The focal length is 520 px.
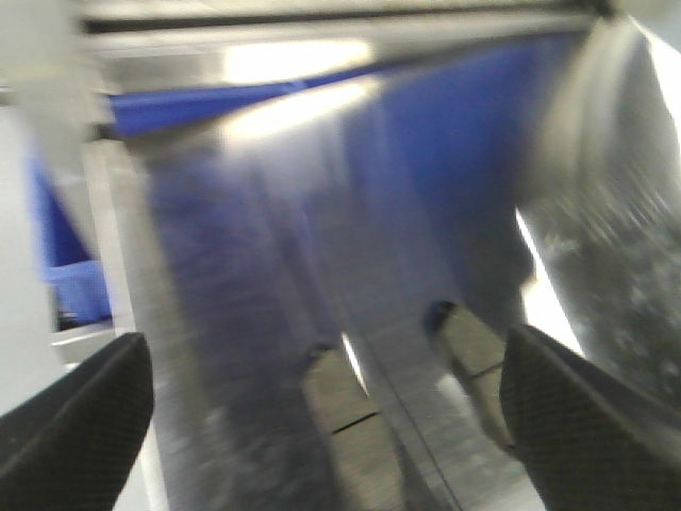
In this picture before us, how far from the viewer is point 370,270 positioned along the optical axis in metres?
0.394

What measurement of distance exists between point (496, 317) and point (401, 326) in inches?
2.72

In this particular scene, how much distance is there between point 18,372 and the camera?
1.155 meters

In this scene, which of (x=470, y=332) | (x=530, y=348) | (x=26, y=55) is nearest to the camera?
(x=530, y=348)

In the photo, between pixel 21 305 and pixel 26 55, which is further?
pixel 21 305

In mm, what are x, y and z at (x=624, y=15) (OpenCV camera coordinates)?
(348, -256, 623)

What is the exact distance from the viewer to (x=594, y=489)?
0.084 metres

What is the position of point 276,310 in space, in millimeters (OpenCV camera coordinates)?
(-38, 56, 371)

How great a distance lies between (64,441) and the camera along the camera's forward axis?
3.17 inches

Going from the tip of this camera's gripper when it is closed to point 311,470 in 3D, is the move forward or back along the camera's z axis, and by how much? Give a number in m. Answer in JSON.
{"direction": "forward", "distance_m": 0.186}

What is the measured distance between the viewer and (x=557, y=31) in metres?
0.627

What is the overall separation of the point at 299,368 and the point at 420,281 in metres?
0.112

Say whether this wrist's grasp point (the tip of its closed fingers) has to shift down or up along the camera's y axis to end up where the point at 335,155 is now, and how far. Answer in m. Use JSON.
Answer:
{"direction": "up", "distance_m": 0.098}

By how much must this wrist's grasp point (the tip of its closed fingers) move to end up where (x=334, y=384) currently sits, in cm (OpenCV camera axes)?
(0.3, 6.7, 21.4)

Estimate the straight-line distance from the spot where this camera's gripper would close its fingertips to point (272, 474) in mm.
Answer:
217

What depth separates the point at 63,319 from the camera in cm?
82.8

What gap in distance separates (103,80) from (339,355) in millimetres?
302

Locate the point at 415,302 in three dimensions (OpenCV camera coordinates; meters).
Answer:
(0.062, 0.051, 0.379)

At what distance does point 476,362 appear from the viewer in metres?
0.346

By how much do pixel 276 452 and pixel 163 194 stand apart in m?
0.228

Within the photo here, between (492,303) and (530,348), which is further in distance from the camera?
(492,303)

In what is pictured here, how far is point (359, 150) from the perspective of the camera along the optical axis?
47.4cm

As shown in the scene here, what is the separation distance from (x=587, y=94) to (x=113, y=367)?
564mm

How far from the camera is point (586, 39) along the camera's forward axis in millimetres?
608

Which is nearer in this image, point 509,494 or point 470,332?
point 509,494

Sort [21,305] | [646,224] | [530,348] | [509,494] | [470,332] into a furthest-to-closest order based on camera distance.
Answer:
[21,305] > [646,224] > [470,332] > [509,494] > [530,348]

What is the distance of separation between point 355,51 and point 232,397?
0.355 meters
